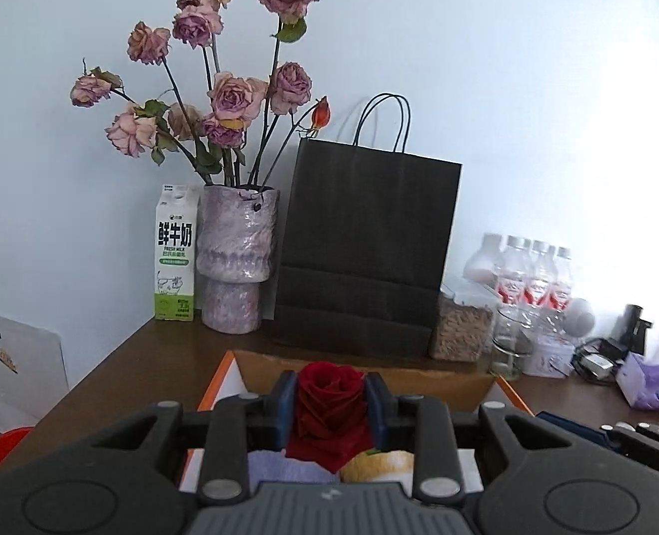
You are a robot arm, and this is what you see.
In this photo, of the spot at pixel x=215, y=359 and the spot at pixel x=423, y=359, the one closer to the camera is the spot at pixel x=215, y=359.
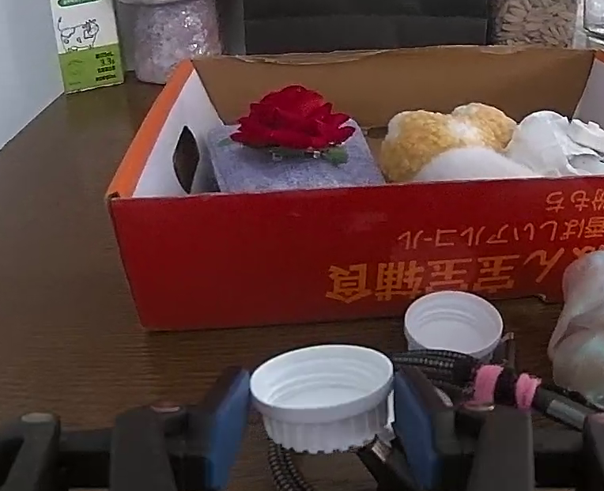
In this photo, of the spot at pixel x=16, y=5 and the spot at pixel x=247, y=285, the one closer to the camera is the spot at pixel x=247, y=285.
